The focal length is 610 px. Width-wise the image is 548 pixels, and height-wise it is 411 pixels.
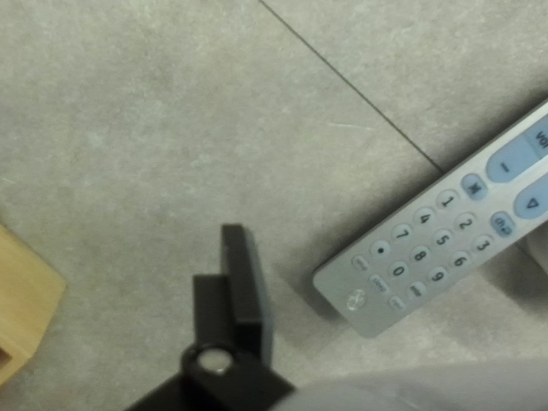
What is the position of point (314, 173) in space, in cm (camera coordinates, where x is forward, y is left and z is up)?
(30.3, -1.9, 1.6)

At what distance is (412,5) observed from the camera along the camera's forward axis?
0.27m

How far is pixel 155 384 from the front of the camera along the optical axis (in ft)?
1.17

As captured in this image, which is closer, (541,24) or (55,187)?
(541,24)

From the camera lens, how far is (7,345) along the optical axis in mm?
257

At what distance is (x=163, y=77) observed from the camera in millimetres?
281

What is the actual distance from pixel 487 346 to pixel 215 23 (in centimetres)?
22.7

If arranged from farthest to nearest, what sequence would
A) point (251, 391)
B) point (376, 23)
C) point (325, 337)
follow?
point (325, 337)
point (376, 23)
point (251, 391)

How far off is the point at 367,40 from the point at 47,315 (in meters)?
0.20

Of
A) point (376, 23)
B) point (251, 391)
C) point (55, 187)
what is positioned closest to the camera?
point (251, 391)

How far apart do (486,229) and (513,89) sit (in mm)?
64

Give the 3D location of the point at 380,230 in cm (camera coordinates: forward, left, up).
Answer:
(28.8, -4.8, -1.2)

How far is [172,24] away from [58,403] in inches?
9.52

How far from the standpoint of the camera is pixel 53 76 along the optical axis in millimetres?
279

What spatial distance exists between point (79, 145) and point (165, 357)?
136 mm

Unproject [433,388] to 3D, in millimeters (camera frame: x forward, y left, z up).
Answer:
(82, -21, -24)

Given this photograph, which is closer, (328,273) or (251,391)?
(251,391)

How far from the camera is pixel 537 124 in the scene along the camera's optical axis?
0.898ft

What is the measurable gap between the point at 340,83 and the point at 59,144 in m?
0.14

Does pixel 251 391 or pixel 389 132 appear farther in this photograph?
pixel 389 132

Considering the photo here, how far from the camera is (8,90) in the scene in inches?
11.05

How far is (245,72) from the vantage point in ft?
0.92

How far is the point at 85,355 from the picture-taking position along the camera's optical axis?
0.35m
